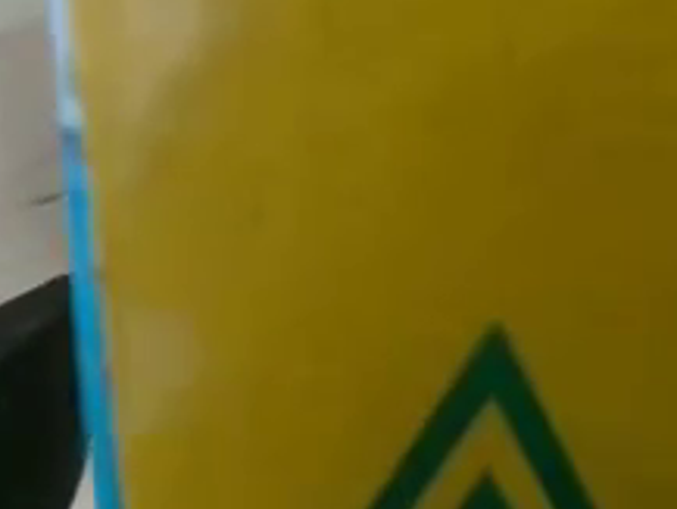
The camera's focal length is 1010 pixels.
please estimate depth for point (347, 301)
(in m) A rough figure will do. 0.07 m.
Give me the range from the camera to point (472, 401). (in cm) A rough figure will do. 7 cm.
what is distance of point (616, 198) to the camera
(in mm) 63 mm.
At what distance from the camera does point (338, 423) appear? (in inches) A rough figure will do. 3 in.
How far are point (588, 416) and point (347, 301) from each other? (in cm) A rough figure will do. 2 cm.
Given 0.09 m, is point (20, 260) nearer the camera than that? No.
